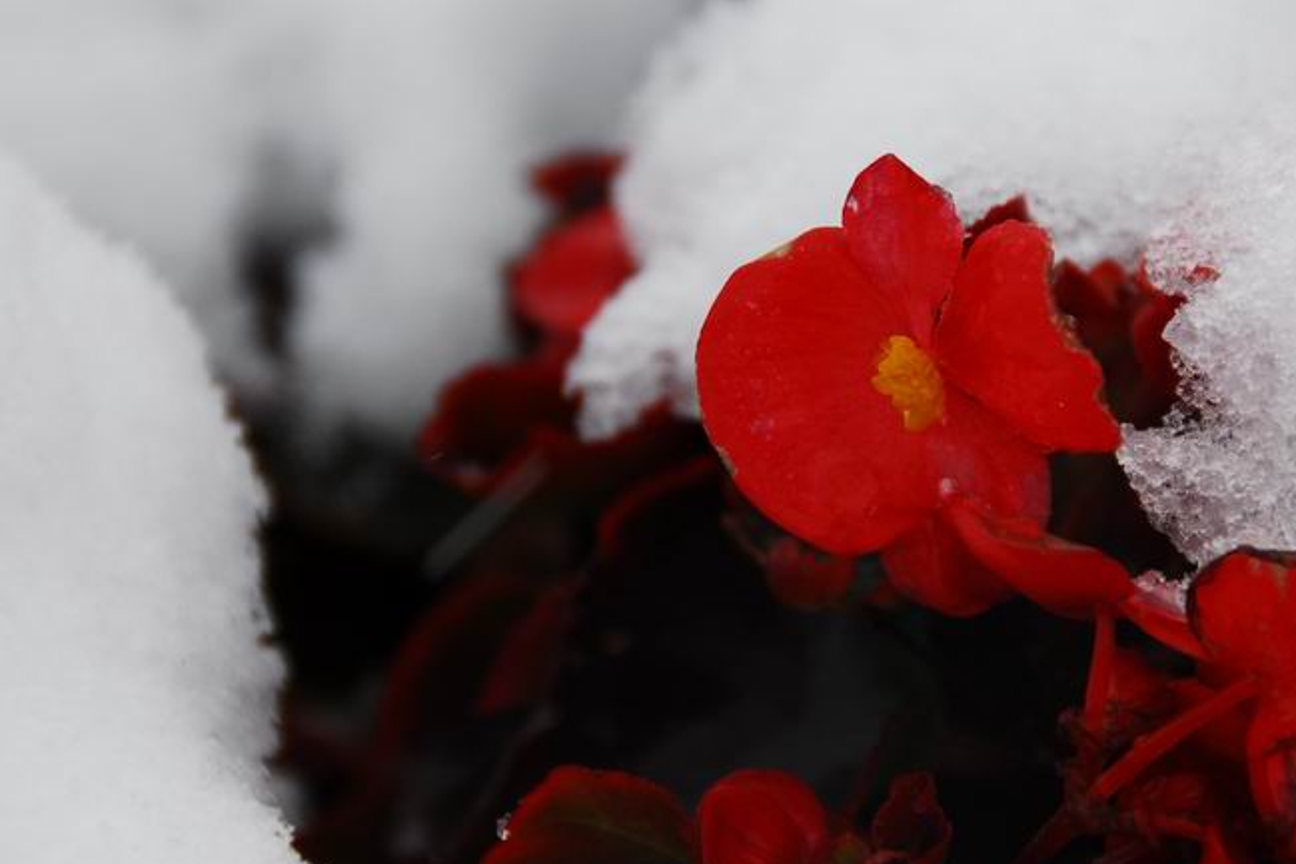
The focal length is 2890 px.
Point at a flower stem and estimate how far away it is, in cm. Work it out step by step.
Pixel: (1169, 737)
Edge pixels: (1093, 793), (1253, 681)
Apparent size = √((1253 − 1093)² + (793 − 681)²) = 195 px
True size ≈ 1.5 cm
Distance from the camera = focal length × true size ÷ apparent size = 2890 × 1.5 ÷ 195 = 22.2 cm
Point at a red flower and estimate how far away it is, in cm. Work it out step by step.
Pixel: (905, 394)
Edge pixels: (795, 240), (1085, 611)
Apparent size = √((1085 − 795)² + (611 − 240)²) = 471 px
True size ≈ 3.7 cm
Distance from the camera = focal length × true size ÷ apparent size = 2890 × 3.7 ÷ 471 = 22.7 cm
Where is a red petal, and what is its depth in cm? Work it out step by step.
Pixel: (813, 396)
Edge pixels: (769, 258), (859, 551)
Apparent size = √((859 − 769)² + (551 − 258)²) = 307 px
True size ≈ 2.4 cm
Distance from the camera = focal length × true size ÷ apparent size = 2890 × 2.4 ÷ 307 = 22.6 cm
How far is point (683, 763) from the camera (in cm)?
27.8
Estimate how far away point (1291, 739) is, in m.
0.218
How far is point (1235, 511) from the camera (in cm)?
24.1
